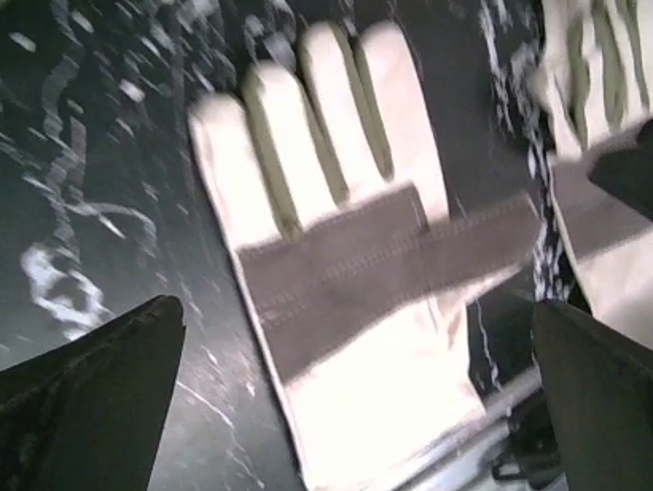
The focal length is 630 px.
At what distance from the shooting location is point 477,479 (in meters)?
0.43

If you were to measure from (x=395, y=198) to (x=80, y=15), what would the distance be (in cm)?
18.6

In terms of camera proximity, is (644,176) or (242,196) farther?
(242,196)

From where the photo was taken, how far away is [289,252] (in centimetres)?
33.5

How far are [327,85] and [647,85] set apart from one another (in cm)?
26.9

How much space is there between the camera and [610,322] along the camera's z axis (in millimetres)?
440

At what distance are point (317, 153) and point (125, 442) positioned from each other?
23.2cm

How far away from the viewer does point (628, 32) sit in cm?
42.6

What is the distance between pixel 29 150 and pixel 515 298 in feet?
1.02

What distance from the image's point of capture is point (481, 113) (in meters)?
0.40

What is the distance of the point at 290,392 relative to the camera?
0.34 m

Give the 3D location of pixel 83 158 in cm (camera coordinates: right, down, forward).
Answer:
(-11.2, -4.0, 29.3)

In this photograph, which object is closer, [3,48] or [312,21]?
[3,48]

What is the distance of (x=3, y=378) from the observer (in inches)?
3.82

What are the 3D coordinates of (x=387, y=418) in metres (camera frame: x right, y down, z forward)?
(0.037, 0.104, 0.377)

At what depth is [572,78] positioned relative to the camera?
0.42 metres

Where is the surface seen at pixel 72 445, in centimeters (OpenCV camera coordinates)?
(-3.8, 3.0, 9.7)

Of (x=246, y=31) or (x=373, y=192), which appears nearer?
(x=246, y=31)

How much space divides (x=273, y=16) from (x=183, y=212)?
113mm

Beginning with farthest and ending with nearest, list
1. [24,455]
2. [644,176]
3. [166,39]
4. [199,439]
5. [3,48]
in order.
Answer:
[199,439]
[166,39]
[3,48]
[644,176]
[24,455]

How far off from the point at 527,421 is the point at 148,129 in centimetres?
32.2

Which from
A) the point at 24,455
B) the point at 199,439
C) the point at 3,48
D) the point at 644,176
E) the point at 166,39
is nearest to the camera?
the point at 24,455

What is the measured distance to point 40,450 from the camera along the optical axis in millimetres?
88
